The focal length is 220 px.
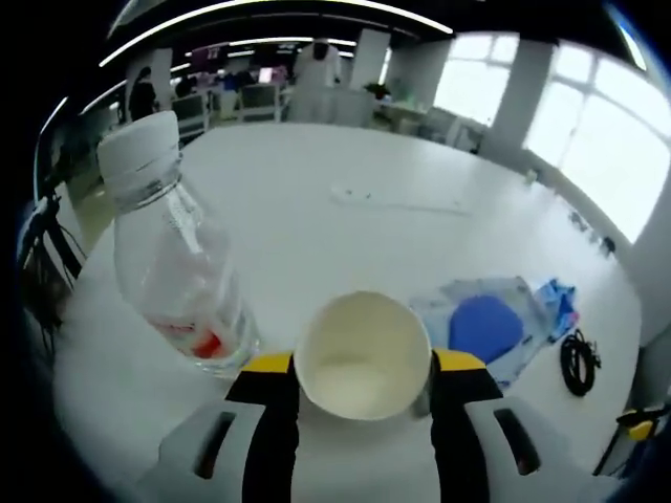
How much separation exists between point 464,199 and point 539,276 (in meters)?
0.242

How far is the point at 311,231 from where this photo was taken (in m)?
0.284

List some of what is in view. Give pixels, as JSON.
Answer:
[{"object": "paper cup", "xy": [362, 356]}, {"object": "water bottle", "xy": [173, 252]}]

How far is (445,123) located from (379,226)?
2880 millimetres

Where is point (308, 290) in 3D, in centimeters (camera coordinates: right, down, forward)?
(-4.9, 3.2, 21.8)

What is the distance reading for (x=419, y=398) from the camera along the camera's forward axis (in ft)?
0.511

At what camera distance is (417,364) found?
0.322 ft

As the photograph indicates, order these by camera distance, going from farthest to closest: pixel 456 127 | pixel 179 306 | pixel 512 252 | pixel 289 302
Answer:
pixel 456 127 → pixel 512 252 → pixel 289 302 → pixel 179 306

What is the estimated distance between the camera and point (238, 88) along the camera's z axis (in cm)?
150.0

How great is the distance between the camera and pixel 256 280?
8.38 inches

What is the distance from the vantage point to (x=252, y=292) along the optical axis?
0.663 feet

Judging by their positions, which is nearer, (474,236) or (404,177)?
(474,236)

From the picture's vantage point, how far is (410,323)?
0.370ft

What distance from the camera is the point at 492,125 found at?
2260 mm

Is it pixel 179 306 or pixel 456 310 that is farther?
pixel 456 310

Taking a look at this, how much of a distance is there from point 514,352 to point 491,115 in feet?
11.082

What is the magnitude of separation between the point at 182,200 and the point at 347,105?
1.216 meters

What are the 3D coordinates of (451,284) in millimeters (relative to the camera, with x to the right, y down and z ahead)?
(105, 30, 235)
